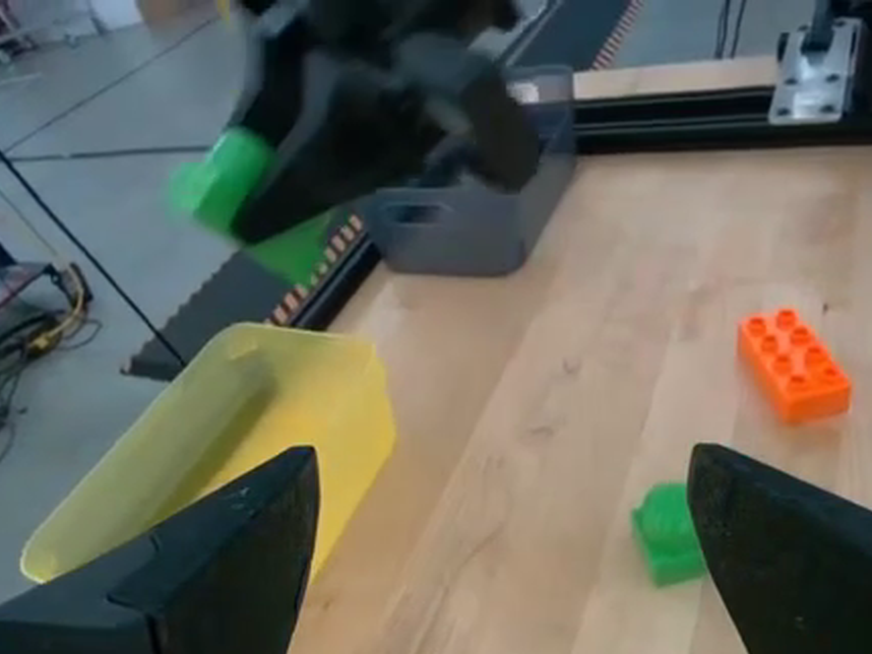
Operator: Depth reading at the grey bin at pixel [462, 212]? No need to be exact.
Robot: 46 cm.
